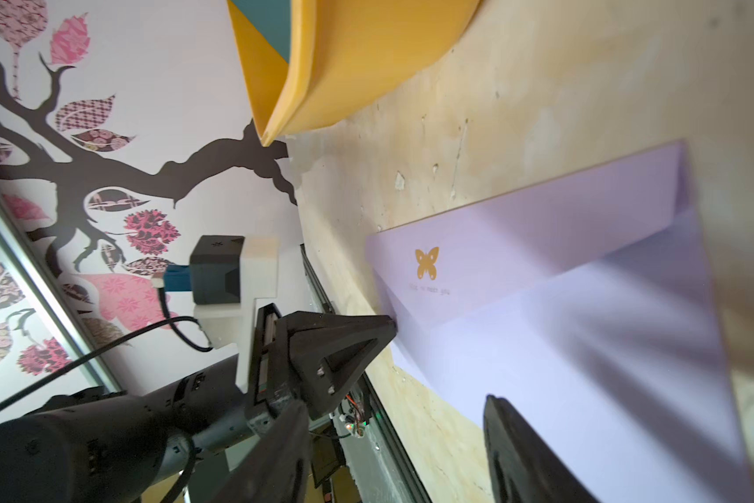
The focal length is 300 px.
Operator: How far do I shift left or right to line up with the lilac envelope?
(A) right by 5.4 cm (B) left by 5.4 cm
Robot: A
Operator: Is the lilac envelope higher or lower than the gripper's aim point in the wrist camera, and by what distance?
(A) up by 2.4 cm (B) down by 2.4 cm
Robot: A
Operator: Depth reading at the lilac envelope?
(A) 5.5 cm (B) 9.9 cm
Robot: B
